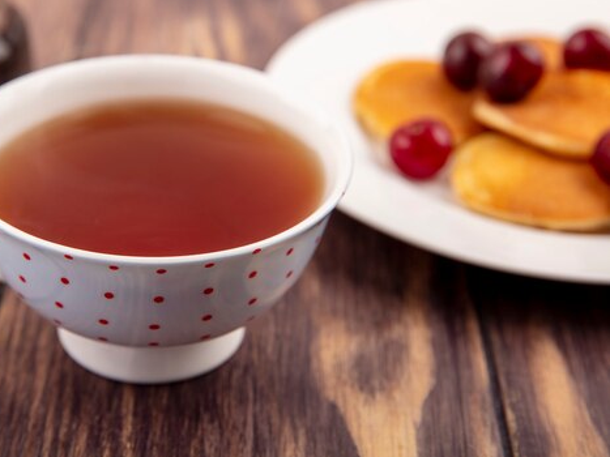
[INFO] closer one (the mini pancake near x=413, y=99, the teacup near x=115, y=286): teacup
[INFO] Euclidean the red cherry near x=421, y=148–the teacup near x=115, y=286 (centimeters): 15.5
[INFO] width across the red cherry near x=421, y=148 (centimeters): 2.1
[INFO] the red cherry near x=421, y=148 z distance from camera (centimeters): 55.0
